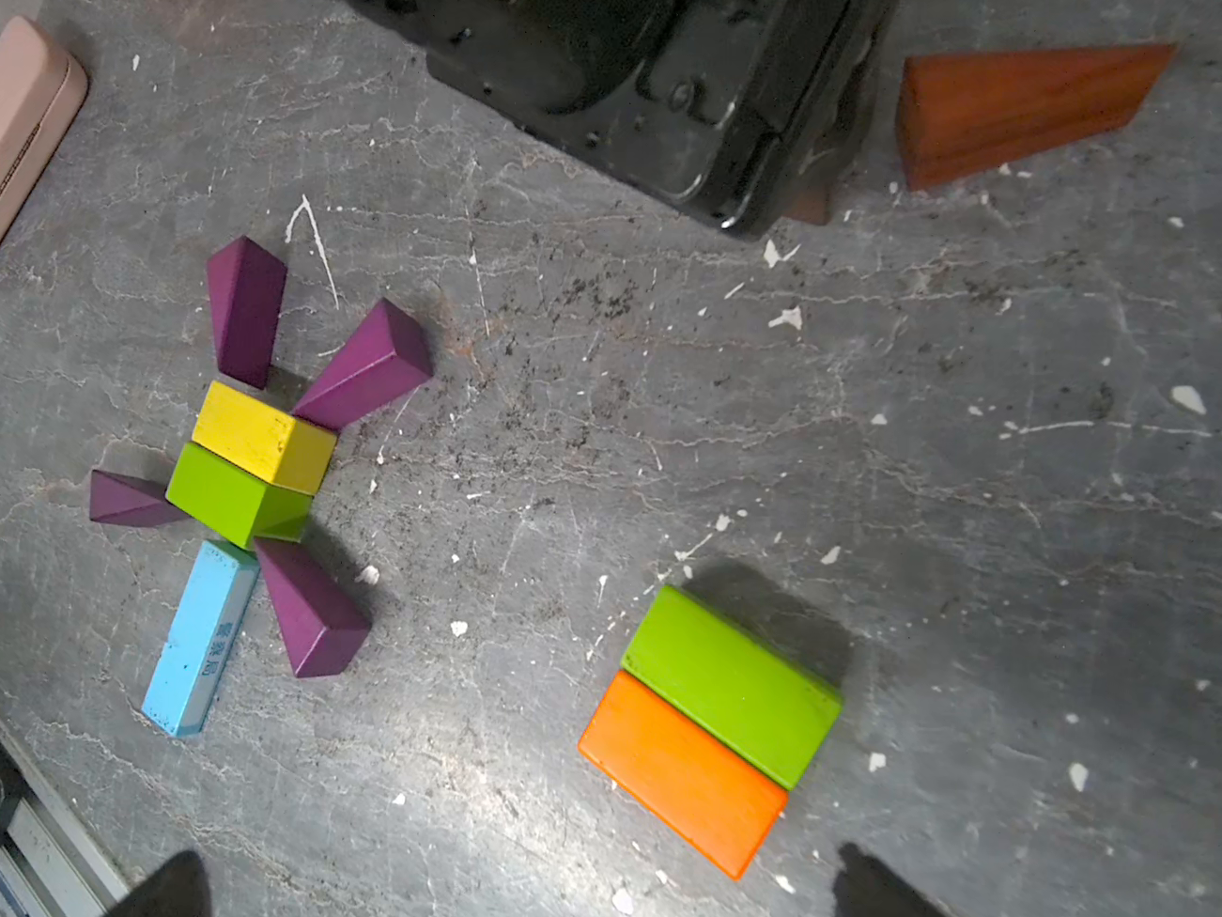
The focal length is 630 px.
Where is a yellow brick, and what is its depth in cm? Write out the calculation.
Pixel: (263, 439)
Endpoints: (200, 412), (326, 469)
Span in pixels = sqrt((326 - 200)^2 + (469 - 412)^2) = 138 px
Real span ≈ 6.5 cm
Distance from the camera = focal length * real span / span in pixels = 630 * 6.5 / 138 = 29.7 cm
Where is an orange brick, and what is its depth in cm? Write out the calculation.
Pixel: (679, 772)
Endpoints: (652, 812), (710, 734)
Span in pixels = sqrt((710 - 652)^2 + (812 - 734)^2) = 97 px
Real span ≈ 2.9 cm
Distance from the camera = focal length * real span / span in pixels = 630 * 2.9 / 97 = 18.8 cm
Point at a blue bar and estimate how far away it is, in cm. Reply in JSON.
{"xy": [203, 639], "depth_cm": 30.1}
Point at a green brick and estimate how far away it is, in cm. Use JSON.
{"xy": [236, 495], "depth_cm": 28.3}
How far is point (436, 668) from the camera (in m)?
0.265
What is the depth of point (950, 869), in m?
0.187
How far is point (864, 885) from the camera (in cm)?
8.6
